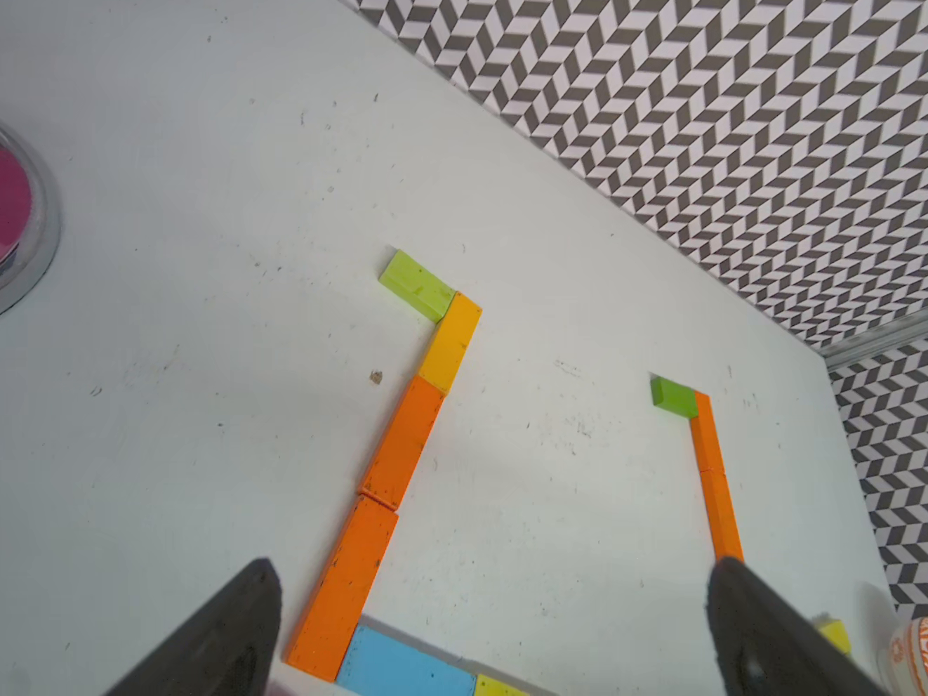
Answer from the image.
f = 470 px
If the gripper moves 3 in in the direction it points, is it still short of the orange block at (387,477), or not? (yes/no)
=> yes
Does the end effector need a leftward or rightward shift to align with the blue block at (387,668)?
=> left
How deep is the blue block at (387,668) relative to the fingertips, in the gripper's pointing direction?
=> 94 mm
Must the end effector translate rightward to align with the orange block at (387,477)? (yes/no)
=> no
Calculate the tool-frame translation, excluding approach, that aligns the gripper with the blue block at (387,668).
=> left 51 mm and down 215 mm
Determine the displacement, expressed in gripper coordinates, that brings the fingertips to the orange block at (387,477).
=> left 57 mm, down 156 mm and forward 173 mm
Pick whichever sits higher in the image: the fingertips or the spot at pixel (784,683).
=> the fingertips
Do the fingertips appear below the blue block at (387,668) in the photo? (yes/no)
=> no
